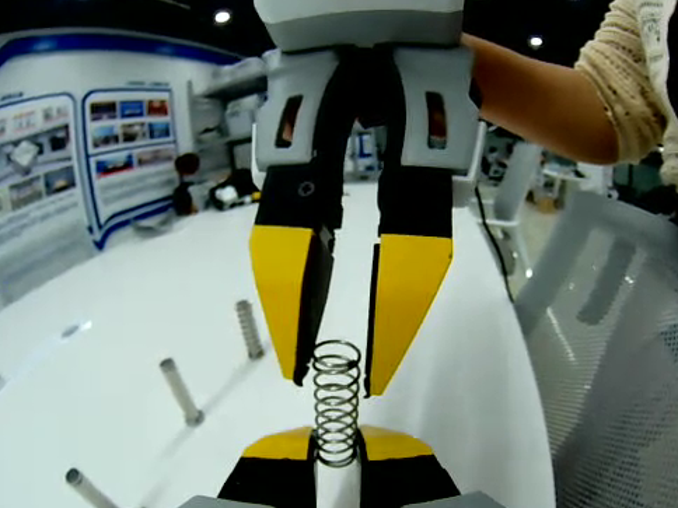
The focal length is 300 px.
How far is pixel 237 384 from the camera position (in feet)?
0.734

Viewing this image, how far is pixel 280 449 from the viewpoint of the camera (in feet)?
0.246

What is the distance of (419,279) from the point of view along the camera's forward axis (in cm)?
7.5

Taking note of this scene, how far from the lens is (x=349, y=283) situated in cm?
40.1

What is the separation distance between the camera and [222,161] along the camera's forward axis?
2895mm

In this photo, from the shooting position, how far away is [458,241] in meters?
0.558

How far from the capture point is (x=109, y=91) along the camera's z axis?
1526mm

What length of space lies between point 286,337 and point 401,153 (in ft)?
0.212

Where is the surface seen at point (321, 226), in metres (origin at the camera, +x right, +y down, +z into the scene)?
(-0.005, -0.008, 0.089)

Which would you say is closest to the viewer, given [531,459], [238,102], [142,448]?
[531,459]

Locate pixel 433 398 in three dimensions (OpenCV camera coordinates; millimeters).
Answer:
(72, 106, 196)

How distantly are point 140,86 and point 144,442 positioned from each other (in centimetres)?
273.1

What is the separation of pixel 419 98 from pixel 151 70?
9.452 feet

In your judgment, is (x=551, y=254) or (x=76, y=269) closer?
(x=551, y=254)

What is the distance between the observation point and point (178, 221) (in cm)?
111.9

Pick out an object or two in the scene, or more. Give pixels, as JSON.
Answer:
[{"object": "spring", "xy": [335, 405]}]

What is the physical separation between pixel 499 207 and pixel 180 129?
8.577 ft

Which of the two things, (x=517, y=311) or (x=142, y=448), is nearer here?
(x=142, y=448)
